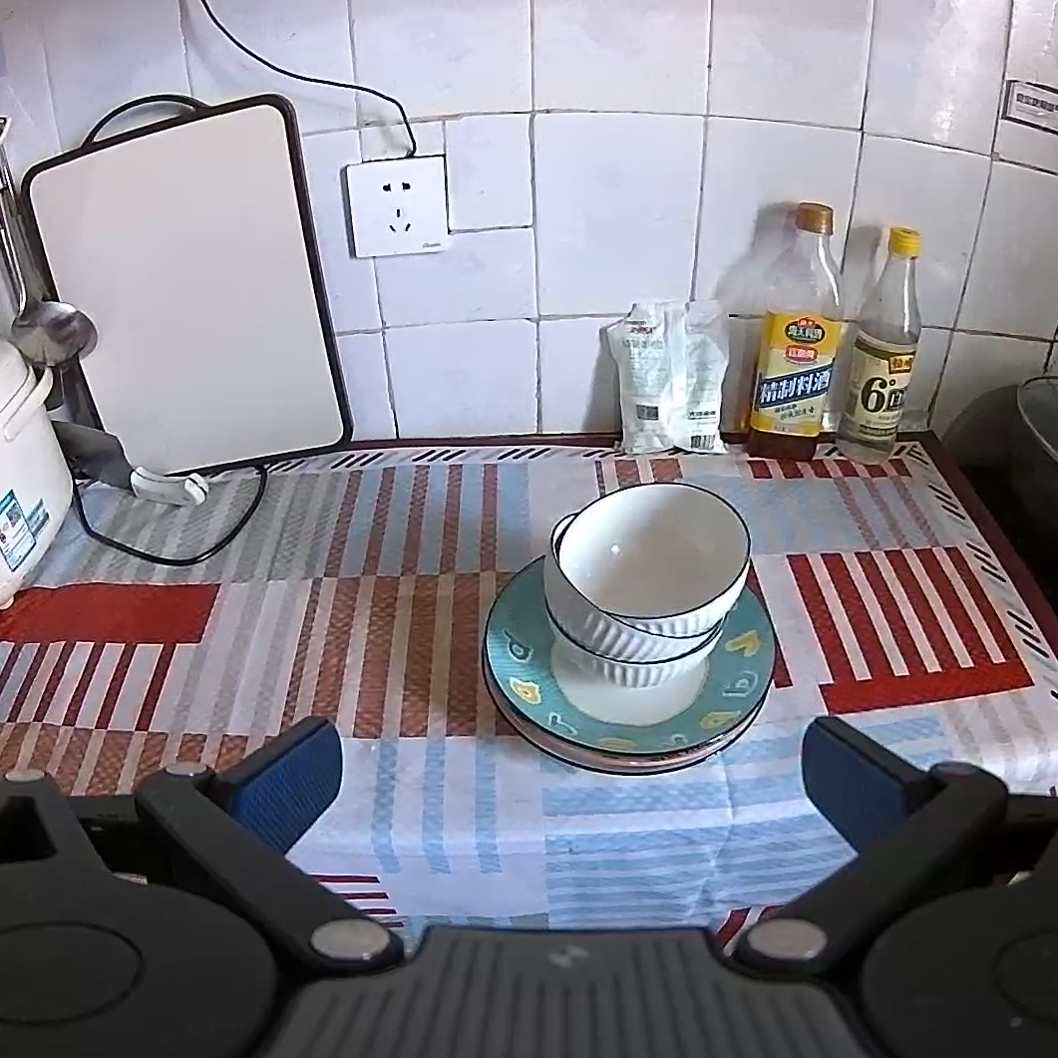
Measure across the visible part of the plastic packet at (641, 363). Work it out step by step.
Physical span ~ 14.9 cm
Edge pixels: (641, 453), (642, 302)
Span in the image = sqrt((642 - 641)**2 + (453 - 302)**2) = 151 px
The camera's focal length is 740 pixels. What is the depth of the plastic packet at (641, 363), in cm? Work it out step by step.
Distance from the camera = focal length * physical span / span in the image = 740 * 14.9 / 151 = 73.0 cm
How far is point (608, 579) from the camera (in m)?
0.459
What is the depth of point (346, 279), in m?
0.634
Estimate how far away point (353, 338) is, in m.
0.675
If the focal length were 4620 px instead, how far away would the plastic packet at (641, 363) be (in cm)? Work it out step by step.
Distance from the camera = focal length * physical span / span in the image = 4620 * 14.9 / 151 = 455.9 cm
